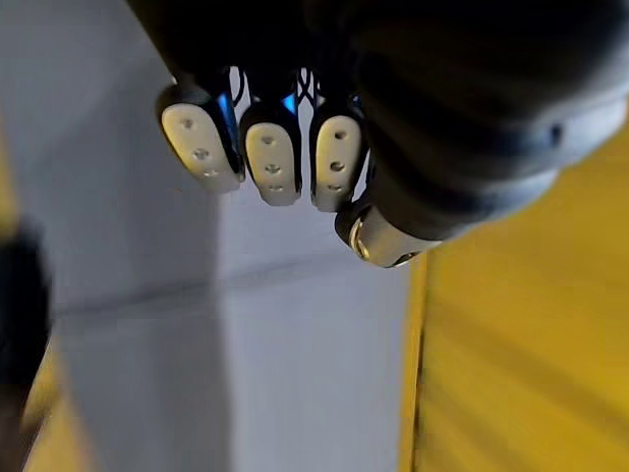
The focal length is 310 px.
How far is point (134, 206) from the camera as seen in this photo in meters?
0.64

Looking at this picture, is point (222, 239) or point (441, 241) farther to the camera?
point (222, 239)

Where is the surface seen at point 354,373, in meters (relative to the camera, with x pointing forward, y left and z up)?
(1.033, -0.139, -0.470)

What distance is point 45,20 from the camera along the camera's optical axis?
20.12 inches

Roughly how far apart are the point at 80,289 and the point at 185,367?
296mm

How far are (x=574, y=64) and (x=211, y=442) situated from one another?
1032 mm

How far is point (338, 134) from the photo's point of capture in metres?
0.08

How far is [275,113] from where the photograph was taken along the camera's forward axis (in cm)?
8.5

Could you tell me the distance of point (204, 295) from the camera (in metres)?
0.74

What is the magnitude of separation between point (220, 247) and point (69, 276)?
289mm

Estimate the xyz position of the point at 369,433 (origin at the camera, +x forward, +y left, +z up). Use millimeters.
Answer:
(1145, -213, -754)

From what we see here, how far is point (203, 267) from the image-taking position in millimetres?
727

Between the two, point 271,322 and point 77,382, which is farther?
point 271,322

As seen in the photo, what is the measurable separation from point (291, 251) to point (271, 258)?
0.06 meters

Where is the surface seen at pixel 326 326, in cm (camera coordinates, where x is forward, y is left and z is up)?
(93.3, -3.7, -27.8)

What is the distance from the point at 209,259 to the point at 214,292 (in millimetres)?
85

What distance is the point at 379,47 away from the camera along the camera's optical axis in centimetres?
5.3

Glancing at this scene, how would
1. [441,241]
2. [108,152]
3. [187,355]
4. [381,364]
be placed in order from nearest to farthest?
[441,241]
[108,152]
[187,355]
[381,364]

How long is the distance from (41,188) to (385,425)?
4.200ft

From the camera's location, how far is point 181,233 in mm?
691

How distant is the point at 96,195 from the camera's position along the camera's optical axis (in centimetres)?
60.0

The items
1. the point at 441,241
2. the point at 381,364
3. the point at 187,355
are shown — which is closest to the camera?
the point at 441,241

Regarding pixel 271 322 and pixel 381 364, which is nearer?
pixel 271 322
